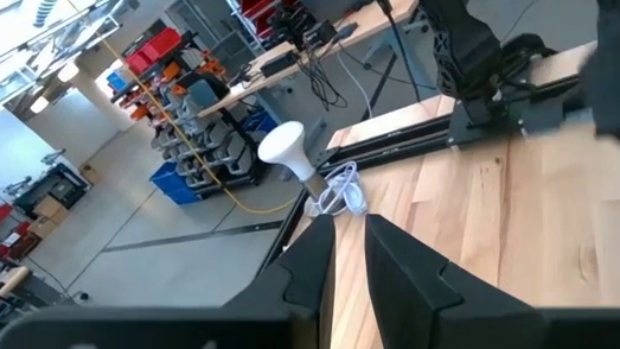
estimated depth of pixel (275, 296) (feet) ... 0.2
pixel (209, 183) z distance from camera (feet) ... 11.5
pixel (317, 51) → pixel (275, 296) length (feet) ... 6.8
